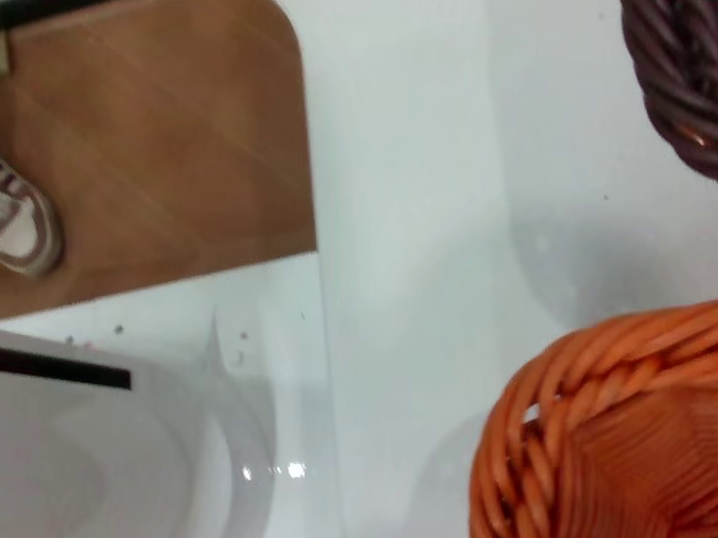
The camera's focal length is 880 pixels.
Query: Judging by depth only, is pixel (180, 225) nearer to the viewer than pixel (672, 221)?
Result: no
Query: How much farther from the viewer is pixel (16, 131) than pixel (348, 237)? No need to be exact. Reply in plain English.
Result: Pixel (16, 131) is farther from the camera than pixel (348, 237) by 1014 mm.
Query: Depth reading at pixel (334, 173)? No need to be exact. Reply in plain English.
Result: Along the camera's viewing axis, pixel (334, 173) is 280 mm out.
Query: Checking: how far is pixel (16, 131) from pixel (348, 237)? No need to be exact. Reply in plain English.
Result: The direct distance between pixel (16, 131) and pixel (348, 237) works out to 1148 mm.
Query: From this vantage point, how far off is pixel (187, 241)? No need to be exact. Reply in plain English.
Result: The depth of pixel (187, 241) is 1163 mm.
